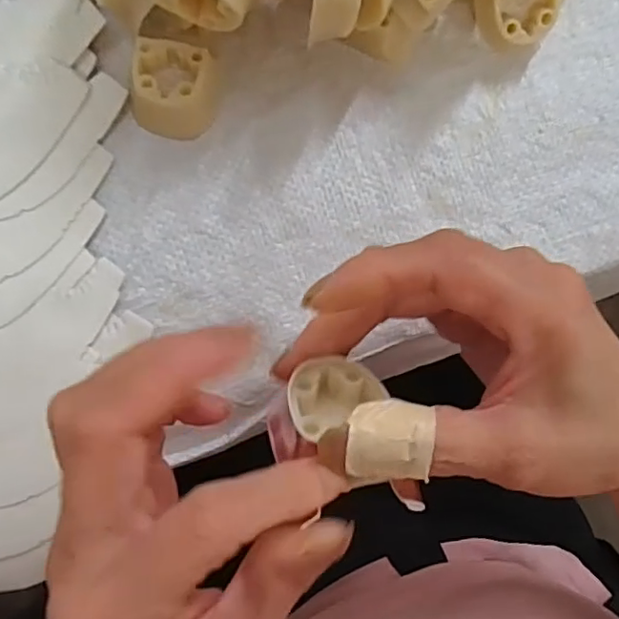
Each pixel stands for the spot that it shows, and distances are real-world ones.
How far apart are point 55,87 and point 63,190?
0.141 ft

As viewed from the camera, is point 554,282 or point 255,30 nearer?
point 554,282

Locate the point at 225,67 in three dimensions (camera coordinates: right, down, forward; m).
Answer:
(-0.037, -0.109, 0.276)

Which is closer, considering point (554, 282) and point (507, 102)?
point (554, 282)

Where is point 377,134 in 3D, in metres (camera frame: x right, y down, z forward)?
(0.033, -0.083, 0.282)

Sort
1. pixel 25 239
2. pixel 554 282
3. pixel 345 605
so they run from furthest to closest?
pixel 345 605, pixel 25 239, pixel 554 282

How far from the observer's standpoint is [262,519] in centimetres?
14.8

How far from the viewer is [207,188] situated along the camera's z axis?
275 mm

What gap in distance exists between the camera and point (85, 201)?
269 mm

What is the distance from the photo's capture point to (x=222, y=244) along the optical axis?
10.72 inches

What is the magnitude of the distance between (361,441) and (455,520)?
24.0cm

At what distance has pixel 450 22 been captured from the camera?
11.38 inches

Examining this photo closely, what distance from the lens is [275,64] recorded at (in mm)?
282

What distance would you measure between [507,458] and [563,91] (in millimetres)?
213

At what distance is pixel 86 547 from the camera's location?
0.503ft

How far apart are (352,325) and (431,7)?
15.6 cm

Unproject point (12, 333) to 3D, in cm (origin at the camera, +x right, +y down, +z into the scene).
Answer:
(-12.2, 1.1, 25.7)

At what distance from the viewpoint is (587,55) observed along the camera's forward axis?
11.45 inches

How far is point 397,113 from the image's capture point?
0.284 metres

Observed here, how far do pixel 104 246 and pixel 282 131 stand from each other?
3.76 inches

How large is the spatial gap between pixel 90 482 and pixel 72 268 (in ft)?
0.444

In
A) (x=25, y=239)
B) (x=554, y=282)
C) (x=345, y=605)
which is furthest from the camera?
(x=345, y=605)

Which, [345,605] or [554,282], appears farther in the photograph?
[345,605]
